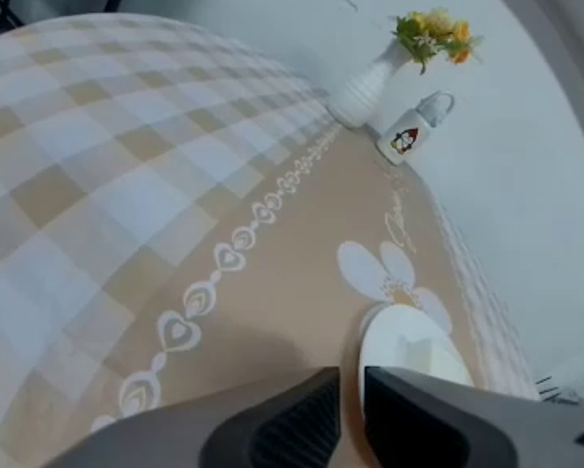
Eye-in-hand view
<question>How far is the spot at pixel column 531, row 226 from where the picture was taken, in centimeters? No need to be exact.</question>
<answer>about 64 centimeters</answer>
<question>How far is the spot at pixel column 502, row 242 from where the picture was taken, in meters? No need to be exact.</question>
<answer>about 0.72 meters</answer>
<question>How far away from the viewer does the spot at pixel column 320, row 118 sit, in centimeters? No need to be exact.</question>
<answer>about 43 centimeters</answer>
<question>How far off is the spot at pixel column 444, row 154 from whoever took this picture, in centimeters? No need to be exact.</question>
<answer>about 67 centimeters</answer>
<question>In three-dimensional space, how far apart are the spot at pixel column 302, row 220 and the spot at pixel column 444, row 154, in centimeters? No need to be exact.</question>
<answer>about 72 centimeters</answer>
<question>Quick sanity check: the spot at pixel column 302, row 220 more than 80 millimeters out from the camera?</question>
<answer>yep</answer>
